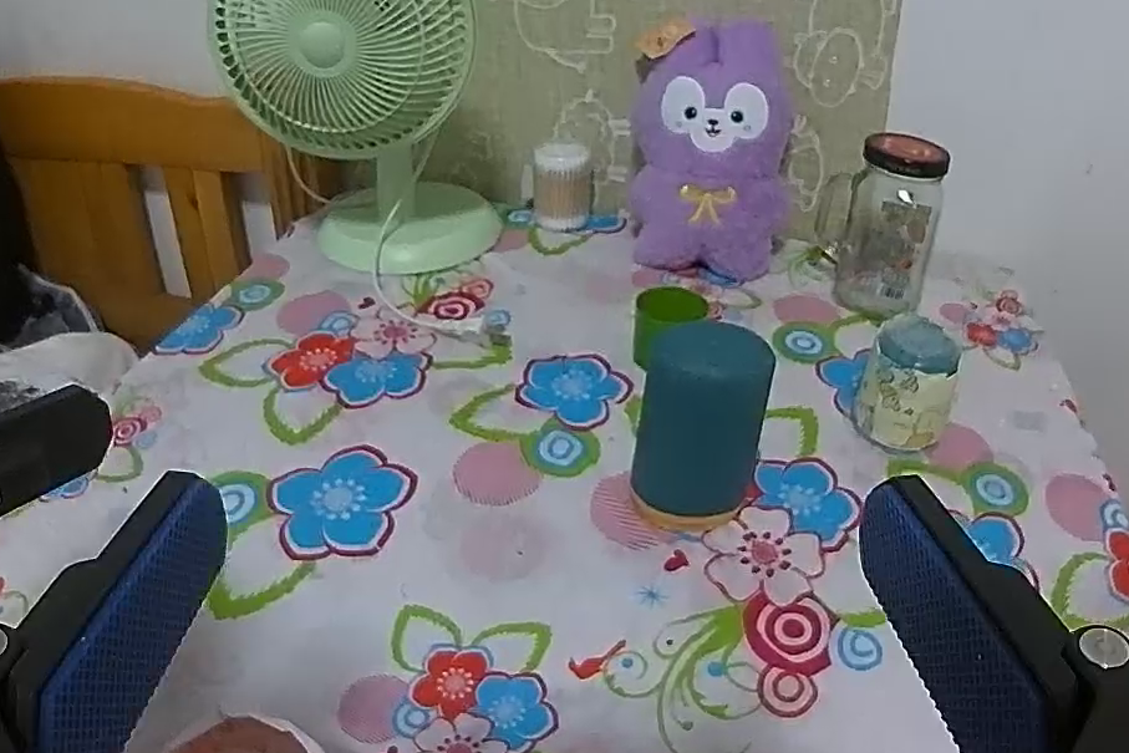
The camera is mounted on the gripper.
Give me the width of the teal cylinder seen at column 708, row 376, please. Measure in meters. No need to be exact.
roughly 0.06 m

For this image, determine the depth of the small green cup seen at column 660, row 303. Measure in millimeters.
I'd say 534 mm.

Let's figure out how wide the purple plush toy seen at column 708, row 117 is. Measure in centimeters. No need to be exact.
Around 13 cm across.

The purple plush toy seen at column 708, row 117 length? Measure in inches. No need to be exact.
Somewhere around 8 in.

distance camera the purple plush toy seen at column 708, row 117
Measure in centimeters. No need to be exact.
Depth: 62 cm.

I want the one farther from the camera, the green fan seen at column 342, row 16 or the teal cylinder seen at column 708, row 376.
I'd go with the green fan.

